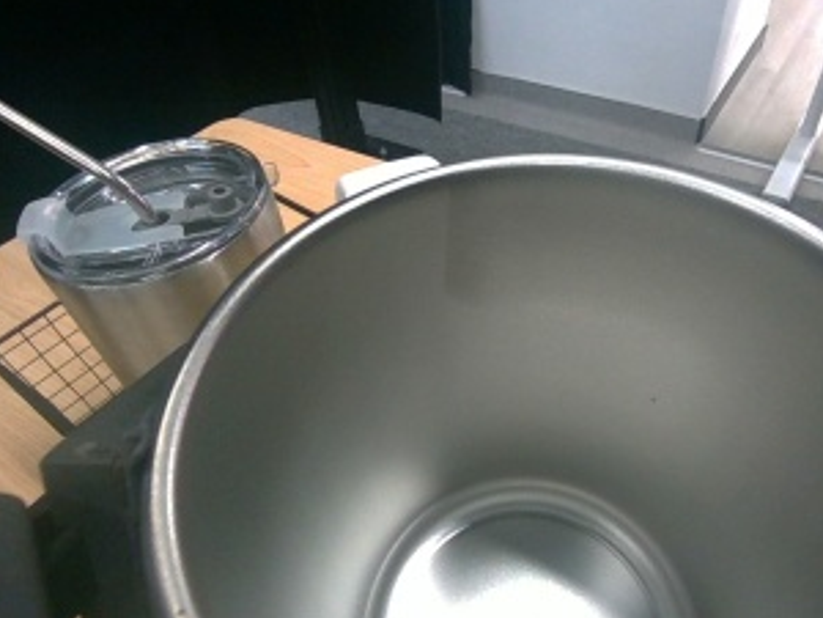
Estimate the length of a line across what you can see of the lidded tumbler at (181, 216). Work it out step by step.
Real span ≈ 8.5 cm
Edge pixels: (66, 305), (255, 159)
Span in pixels = √((255 - 66)² + (305 - 159)²) = 239 px
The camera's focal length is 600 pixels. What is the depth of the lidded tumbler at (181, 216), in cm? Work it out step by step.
Depth = focal length · real span / span in pixels = 600 · 8.5 / 239 = 21.3 cm
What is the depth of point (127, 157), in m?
0.236
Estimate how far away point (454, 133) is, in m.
1.840
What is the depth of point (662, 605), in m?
0.105
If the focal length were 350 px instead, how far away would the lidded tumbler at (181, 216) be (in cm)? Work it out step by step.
Depth = focal length · real span / span in pixels = 350 · 8.5 / 239 = 12.4 cm
